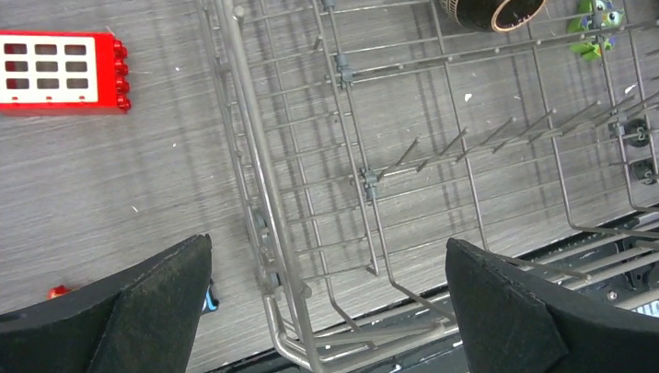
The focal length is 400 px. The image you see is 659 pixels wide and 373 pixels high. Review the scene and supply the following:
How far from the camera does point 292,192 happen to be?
0.401 m

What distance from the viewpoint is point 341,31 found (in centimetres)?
41.8

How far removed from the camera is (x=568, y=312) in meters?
0.073

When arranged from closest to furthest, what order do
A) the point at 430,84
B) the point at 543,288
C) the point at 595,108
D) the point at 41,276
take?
the point at 543,288, the point at 41,276, the point at 430,84, the point at 595,108

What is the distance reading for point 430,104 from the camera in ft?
1.430

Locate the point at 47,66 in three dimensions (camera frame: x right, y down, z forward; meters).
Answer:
(-0.232, -0.098, 0.329)

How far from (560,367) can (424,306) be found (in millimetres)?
371

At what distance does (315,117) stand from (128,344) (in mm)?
337

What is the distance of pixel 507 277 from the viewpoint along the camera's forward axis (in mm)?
98

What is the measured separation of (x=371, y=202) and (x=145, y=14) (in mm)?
280

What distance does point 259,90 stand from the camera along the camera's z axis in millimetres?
398

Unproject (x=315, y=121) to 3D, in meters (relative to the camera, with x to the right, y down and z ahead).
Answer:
(-0.014, -0.067, 0.409)

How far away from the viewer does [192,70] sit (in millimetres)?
385

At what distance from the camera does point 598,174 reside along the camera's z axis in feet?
1.576

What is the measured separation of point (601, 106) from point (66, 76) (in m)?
0.575

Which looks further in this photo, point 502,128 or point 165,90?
point 502,128

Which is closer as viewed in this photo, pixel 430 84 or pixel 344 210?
pixel 344 210

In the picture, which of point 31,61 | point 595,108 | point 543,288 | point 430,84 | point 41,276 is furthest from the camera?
point 595,108

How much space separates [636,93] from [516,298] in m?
0.552

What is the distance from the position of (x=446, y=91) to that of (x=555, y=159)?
0.156 meters

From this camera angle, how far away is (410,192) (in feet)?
1.403

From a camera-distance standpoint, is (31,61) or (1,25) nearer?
(31,61)

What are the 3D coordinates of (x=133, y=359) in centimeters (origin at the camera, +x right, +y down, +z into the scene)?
(-4.5, 4.0, 9.1)
